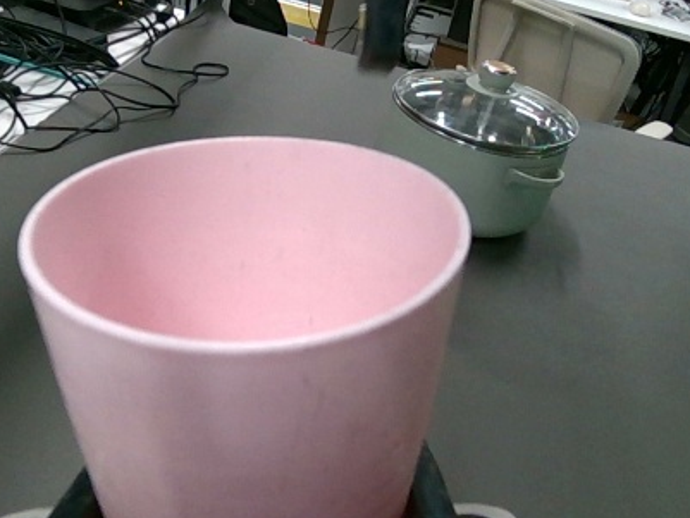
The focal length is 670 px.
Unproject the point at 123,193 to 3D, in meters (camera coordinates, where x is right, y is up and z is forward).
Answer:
(-0.043, 0.013, 0.127)

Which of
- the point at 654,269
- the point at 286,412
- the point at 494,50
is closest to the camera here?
the point at 286,412

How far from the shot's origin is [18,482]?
0.474 metres

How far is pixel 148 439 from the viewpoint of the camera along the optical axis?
0.279ft

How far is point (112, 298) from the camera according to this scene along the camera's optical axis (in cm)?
12.9

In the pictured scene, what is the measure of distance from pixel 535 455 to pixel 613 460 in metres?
0.076

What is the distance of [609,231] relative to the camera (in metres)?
0.965

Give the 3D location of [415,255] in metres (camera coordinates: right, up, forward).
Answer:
(0.012, 0.001, 0.120)

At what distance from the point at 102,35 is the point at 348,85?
0.429 m

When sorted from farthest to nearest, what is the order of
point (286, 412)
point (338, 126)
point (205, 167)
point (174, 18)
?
point (174, 18) → point (338, 126) → point (205, 167) → point (286, 412)

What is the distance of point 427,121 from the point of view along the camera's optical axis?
0.793m

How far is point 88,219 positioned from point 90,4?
1.143 metres

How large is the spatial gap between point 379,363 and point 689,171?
50.56 inches

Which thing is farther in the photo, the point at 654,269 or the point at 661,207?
the point at 661,207

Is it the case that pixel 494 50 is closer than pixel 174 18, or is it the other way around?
pixel 174 18

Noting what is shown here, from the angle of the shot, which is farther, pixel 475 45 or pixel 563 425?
pixel 475 45

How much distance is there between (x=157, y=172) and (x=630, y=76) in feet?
5.042

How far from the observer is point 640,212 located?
1.036 metres

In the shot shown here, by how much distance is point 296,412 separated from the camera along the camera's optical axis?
82 mm

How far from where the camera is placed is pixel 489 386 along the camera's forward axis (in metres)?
0.664

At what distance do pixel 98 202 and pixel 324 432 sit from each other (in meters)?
0.066

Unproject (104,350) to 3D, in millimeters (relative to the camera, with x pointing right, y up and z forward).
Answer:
(-30, -11, 80)

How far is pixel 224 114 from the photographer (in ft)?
3.287
